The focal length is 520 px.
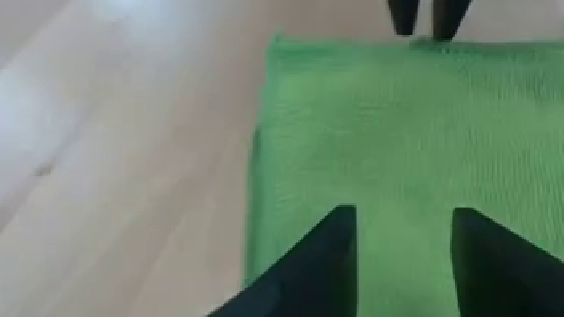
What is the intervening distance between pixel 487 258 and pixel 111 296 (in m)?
0.102

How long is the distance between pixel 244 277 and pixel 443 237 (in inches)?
2.14

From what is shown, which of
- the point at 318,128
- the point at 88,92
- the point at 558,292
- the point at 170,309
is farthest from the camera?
the point at 88,92

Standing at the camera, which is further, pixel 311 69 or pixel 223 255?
pixel 311 69

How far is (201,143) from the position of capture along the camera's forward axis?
0.571 ft

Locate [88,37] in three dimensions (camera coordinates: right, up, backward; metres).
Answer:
(-0.074, 0.047, -0.215)

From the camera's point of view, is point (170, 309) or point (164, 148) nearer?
point (170, 309)

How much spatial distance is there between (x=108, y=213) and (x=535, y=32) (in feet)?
0.543

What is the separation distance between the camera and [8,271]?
0.153 meters

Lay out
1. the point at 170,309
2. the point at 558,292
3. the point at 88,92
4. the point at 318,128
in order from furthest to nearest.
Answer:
1. the point at 88,92
2. the point at 318,128
3. the point at 170,309
4. the point at 558,292

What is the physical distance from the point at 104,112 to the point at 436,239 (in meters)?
0.120

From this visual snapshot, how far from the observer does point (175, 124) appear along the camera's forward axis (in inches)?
7.11

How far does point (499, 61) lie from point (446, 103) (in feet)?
0.100

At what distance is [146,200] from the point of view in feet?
0.531

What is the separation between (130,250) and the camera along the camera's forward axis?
0.499ft

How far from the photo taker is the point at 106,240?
0.155 metres

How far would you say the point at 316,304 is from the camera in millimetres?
69

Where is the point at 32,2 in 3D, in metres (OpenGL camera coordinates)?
(-0.103, 0.066, -0.235)

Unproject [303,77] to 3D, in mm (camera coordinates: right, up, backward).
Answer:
(8, 28, -179)

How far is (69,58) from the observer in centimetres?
20.8

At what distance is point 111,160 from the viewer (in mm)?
174

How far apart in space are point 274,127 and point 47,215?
7.1 centimetres

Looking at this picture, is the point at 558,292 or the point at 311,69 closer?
the point at 558,292
